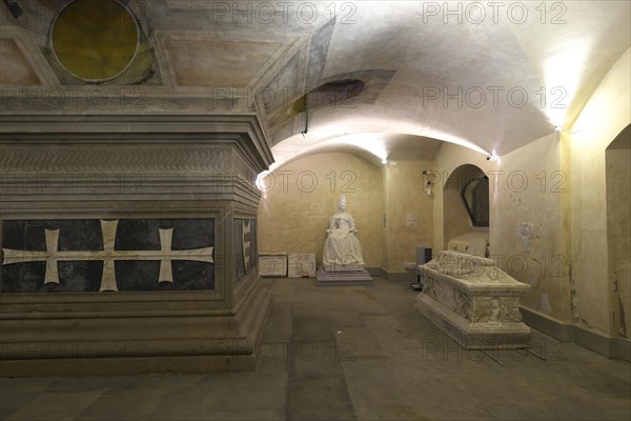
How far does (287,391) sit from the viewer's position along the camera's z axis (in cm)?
314

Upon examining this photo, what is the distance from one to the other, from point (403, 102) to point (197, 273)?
12.9ft

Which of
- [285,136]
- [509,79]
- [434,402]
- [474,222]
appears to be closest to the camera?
[434,402]

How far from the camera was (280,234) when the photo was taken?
10891 mm

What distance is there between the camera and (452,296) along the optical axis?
4.93 meters

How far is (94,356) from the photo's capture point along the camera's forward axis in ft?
11.4

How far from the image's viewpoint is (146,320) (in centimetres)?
362

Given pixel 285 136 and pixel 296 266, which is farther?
pixel 296 266

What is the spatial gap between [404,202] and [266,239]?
405 cm

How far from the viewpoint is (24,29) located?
3.26 metres

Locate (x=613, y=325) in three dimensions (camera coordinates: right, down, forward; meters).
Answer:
(3.29, 1.27, 4.11)

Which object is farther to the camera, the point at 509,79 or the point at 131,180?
the point at 509,79

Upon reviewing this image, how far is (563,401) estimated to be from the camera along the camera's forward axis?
3.02 metres

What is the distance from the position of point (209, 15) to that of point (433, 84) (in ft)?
9.67

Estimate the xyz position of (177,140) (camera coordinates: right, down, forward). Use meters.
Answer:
(-1.35, -0.68, 3.64)

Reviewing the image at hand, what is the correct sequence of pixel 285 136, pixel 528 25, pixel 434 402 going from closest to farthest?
pixel 434 402, pixel 528 25, pixel 285 136

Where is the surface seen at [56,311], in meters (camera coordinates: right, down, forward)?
(-2.51, 0.97, 3.61)

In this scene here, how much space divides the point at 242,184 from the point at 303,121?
275 centimetres

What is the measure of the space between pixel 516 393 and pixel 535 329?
7.72 feet

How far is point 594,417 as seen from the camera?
9.12 feet

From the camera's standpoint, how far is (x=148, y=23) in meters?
3.34

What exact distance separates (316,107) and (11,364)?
16.1 feet

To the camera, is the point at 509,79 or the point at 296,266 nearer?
the point at 509,79
